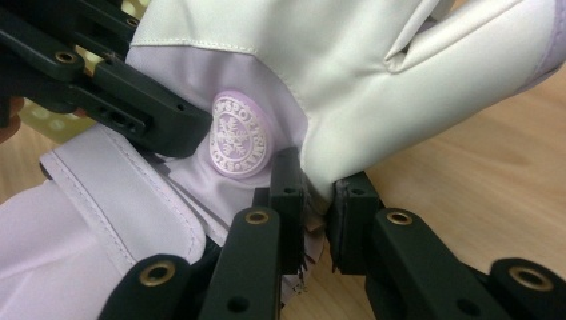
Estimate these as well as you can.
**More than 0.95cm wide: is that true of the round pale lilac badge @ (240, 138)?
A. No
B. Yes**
B

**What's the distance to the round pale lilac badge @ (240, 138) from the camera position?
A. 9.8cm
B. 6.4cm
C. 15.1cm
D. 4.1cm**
A

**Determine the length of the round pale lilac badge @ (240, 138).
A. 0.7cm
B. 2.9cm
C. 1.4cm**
B

